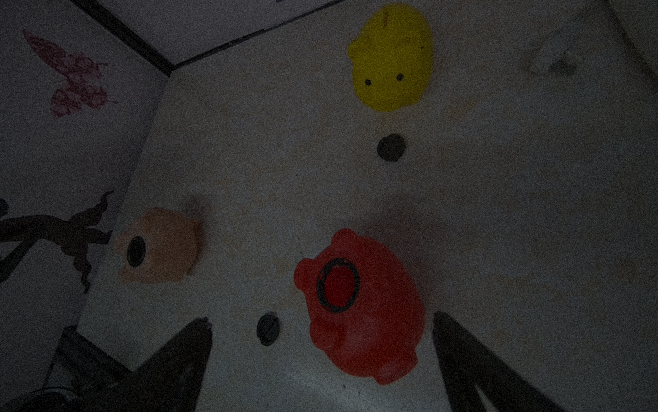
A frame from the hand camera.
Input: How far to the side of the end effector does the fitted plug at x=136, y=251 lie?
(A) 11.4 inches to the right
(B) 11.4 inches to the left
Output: B
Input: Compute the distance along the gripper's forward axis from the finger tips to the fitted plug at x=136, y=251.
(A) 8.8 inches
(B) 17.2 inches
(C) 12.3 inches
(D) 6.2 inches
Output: A
